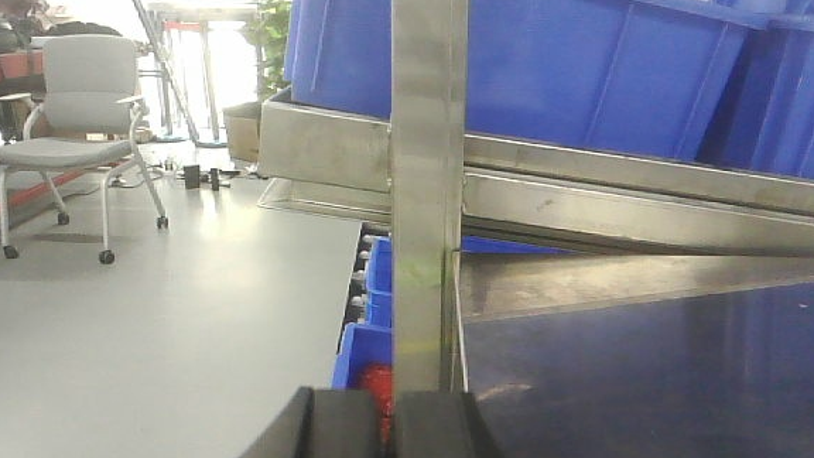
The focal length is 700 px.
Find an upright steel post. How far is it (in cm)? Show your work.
Pixel: (427, 177)
Edge pixels: (391, 182), (462, 183)
Apparent size = √((462 - 391)² + (183 - 182)²) = 71 px
Real size ≈ 6.2 cm
Distance from the camera = focal length · real size / apparent size = 700 · 6.2 / 71 = 61.1 cm
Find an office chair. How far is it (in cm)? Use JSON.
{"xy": [84, 106], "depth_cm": 280.9}
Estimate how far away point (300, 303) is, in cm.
235.9
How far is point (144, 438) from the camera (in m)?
1.60
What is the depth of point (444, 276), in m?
0.64
